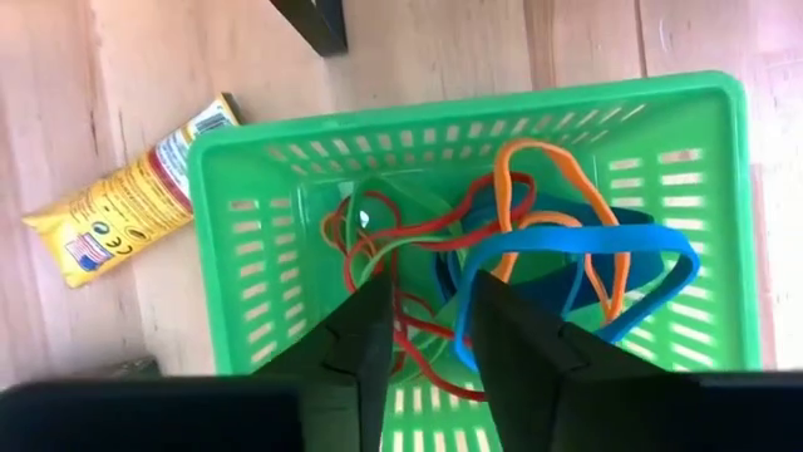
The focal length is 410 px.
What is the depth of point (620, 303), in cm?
13.0
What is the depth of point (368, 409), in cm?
6.6
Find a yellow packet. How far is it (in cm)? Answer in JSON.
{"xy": [119, 206], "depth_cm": 15.2}
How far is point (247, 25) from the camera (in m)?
0.17
